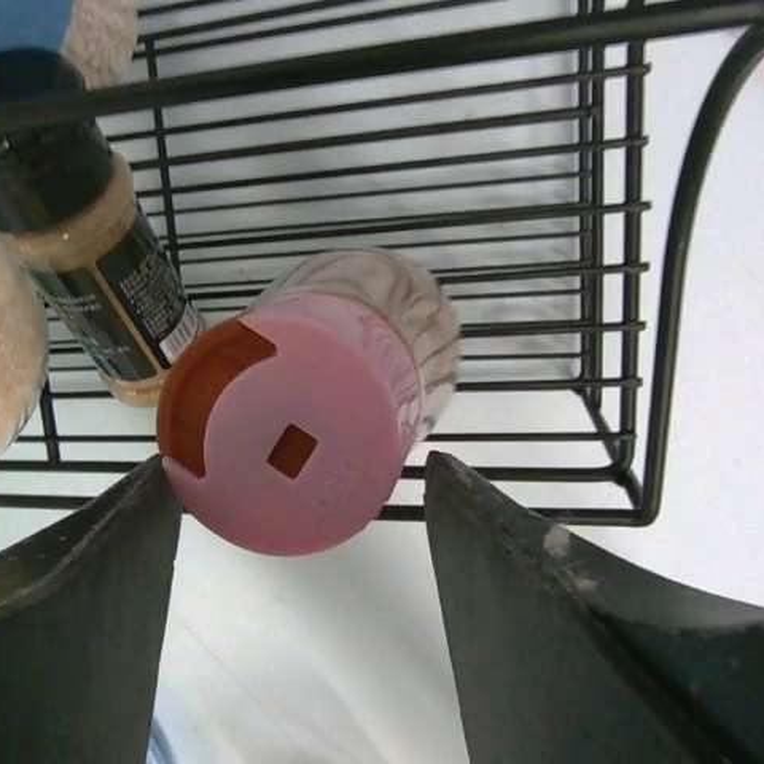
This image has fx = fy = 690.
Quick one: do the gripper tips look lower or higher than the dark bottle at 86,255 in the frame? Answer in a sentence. The gripper tips are lower in the frame.
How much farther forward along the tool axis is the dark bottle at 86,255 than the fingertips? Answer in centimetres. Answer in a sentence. In the gripper's forward direction, the gap from the tips to the dark bottle at 86,255 measures 5.8 cm.
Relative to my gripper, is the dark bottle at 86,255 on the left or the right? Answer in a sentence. To grasp the dark bottle at 86,255, the jaws have to slide left.
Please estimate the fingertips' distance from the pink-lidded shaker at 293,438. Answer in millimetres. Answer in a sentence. The gap from the gripper tips to the pink-lidded shaker at 293,438 is around 27 mm.
